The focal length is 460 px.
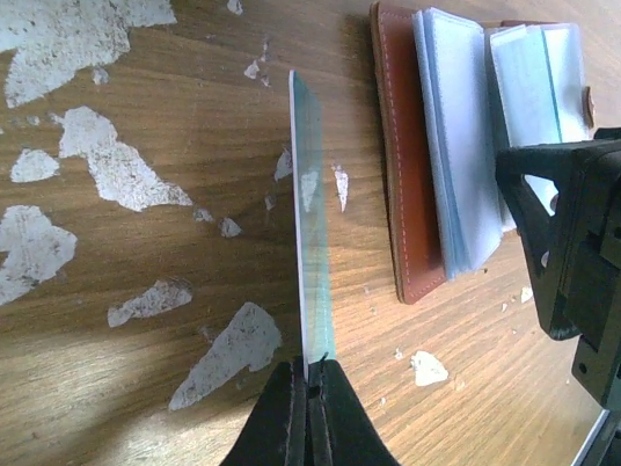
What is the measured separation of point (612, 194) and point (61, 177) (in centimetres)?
12.7

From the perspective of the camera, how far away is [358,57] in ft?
0.488

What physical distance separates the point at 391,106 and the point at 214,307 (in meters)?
0.087

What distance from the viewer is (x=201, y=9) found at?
10.6 cm

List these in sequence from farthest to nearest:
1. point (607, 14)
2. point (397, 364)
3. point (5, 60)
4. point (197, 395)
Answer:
point (607, 14)
point (397, 364)
point (197, 395)
point (5, 60)

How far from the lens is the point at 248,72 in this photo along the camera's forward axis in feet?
0.381

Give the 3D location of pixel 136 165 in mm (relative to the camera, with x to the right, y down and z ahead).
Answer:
(-37, -14, 95)

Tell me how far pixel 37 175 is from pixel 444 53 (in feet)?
0.434

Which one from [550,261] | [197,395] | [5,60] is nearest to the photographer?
[5,60]

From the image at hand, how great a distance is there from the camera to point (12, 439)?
79 millimetres

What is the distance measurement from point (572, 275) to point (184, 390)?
112mm

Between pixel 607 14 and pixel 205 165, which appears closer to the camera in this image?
pixel 205 165

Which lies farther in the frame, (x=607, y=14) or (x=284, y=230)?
(x=607, y=14)

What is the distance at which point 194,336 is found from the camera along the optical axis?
0.345 ft

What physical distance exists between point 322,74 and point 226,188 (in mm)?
51

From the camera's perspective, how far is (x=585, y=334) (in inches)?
5.10

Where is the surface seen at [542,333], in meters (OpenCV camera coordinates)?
(0.143, 0.062, 0.280)

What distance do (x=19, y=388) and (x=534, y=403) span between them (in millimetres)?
275

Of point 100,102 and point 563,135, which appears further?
point 563,135

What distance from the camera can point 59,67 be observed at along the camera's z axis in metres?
0.084

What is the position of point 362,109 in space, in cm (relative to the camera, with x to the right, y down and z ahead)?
(1.7, -4.1, 15.0)

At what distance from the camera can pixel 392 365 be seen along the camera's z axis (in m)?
0.163

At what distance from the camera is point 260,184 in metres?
0.119
